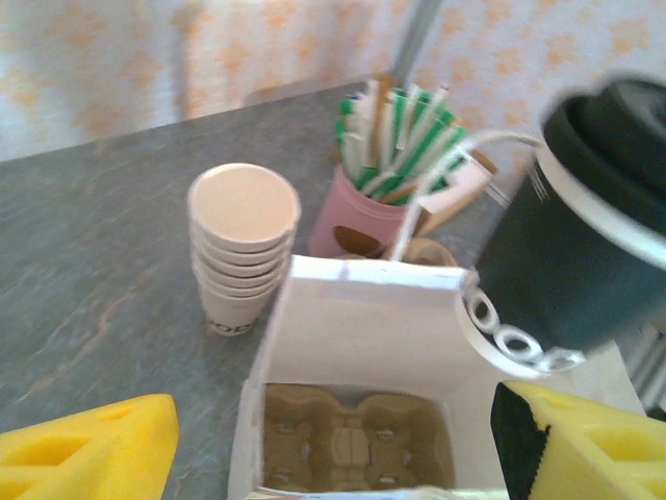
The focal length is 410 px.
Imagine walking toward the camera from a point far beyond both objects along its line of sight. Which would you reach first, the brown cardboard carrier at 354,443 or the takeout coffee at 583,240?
The brown cardboard carrier.
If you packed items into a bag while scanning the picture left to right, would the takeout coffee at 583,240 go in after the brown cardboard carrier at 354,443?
Yes.
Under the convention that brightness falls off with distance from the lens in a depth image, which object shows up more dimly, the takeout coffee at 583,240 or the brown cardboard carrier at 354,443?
The brown cardboard carrier.
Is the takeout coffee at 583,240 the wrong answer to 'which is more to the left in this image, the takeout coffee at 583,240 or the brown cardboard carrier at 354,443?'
Yes.
